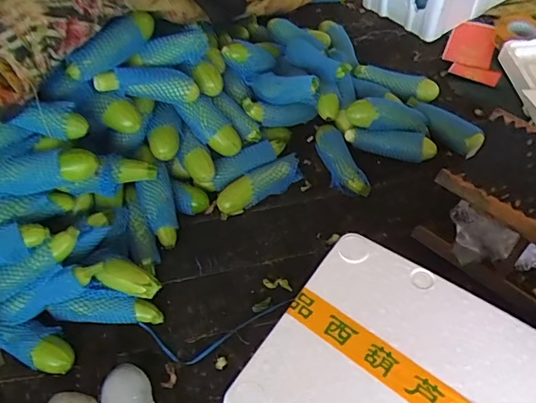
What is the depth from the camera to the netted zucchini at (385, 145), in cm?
117.5
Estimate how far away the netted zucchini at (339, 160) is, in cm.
116.5
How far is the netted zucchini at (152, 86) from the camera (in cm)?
105.2
